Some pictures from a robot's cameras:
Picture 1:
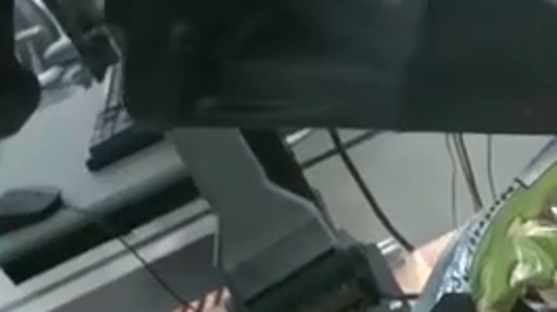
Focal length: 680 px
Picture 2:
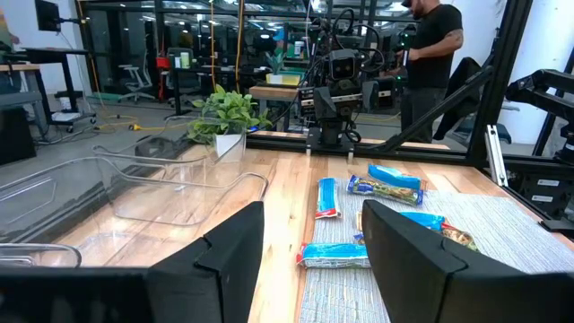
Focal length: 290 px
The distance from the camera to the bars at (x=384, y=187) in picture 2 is 22.0 inches.
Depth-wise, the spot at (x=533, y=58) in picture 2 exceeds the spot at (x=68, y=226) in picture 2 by 102.8 inches.
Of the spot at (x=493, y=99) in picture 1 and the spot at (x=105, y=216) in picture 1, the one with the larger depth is the spot at (x=105, y=216) in picture 1.
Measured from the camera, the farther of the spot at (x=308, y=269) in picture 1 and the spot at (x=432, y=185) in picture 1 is the spot at (x=432, y=185) in picture 1.
